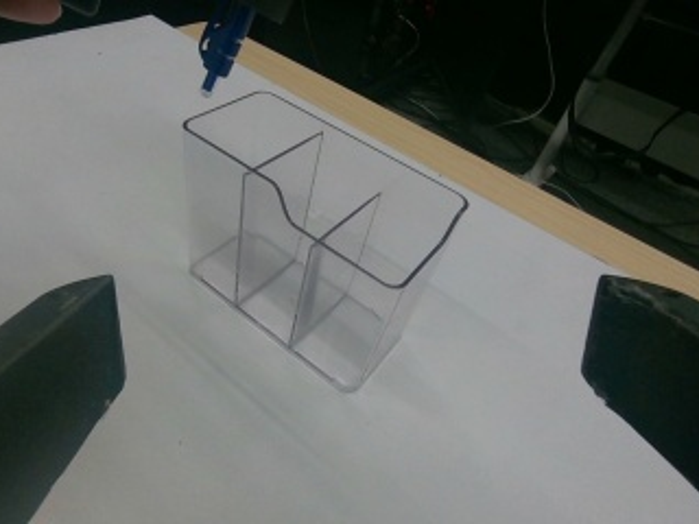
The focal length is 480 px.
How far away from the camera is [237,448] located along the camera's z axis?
0.719 feet

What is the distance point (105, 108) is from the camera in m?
0.392

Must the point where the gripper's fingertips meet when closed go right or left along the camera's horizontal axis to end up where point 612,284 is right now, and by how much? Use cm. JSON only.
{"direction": "right", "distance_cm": 4.5}

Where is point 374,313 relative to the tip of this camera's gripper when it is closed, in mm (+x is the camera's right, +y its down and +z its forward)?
(12, 16, 93)

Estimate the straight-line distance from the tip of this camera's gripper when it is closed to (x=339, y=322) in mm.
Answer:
110

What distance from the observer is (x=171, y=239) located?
0.303 m

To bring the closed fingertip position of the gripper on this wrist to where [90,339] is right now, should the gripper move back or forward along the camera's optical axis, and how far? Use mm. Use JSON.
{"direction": "back", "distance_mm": 41}

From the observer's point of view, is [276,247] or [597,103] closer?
[276,247]

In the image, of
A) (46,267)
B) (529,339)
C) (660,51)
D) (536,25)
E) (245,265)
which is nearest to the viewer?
(245,265)

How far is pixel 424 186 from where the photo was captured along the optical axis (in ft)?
0.746

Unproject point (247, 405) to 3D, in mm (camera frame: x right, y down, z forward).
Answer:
(-51, 72, 236)

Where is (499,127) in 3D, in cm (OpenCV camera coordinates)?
(58.9, -53.4, 194.2)

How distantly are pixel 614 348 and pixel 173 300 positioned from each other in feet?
0.781

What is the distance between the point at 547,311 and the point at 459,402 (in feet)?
0.349

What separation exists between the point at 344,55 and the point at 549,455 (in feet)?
5.775

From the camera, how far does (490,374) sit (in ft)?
0.930

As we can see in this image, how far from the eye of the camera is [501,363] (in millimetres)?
291

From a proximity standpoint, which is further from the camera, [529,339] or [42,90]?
[42,90]

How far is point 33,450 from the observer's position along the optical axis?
6.0cm

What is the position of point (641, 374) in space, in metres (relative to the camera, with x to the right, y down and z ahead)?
(0.045, 0.017, 0.077)

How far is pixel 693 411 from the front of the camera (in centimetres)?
7.0

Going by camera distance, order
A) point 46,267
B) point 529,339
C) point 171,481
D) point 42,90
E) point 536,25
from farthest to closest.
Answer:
point 536,25
point 42,90
point 529,339
point 46,267
point 171,481

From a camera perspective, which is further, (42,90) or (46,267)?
(42,90)

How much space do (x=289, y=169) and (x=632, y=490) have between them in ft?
0.778

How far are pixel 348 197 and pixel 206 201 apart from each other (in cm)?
7.5

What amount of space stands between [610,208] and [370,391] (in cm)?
173.3

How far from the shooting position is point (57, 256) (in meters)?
0.273
